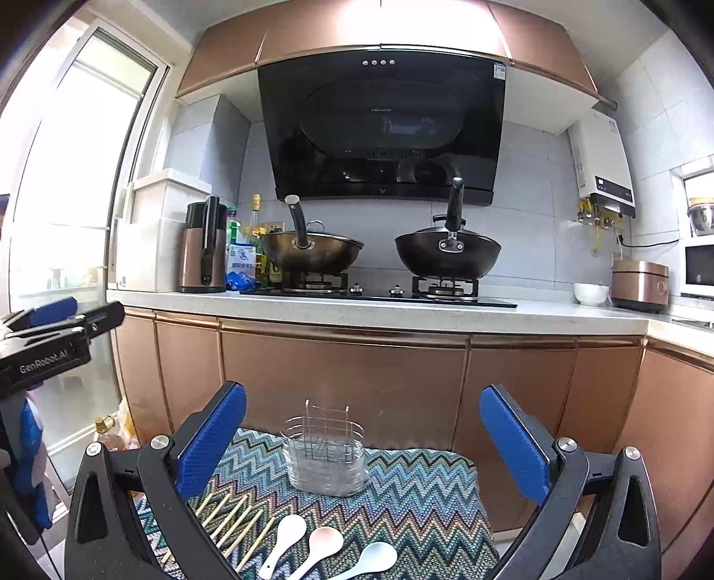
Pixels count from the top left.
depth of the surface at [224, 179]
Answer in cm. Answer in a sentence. That's 101.5 cm.
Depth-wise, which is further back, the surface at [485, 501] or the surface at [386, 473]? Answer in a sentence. The more distant is the surface at [485, 501].
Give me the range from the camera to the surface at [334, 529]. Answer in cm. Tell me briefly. About 31.2 cm.
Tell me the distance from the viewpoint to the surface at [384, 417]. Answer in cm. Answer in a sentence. The camera is 57.5 cm from the surface at [384, 417].
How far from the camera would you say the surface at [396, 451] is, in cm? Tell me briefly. Somewhere near 56.4 cm.
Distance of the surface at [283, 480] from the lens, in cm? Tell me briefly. Somewhere near 44.5 cm.
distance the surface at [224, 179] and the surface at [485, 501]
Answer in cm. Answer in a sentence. That's roughly 152.8 cm.
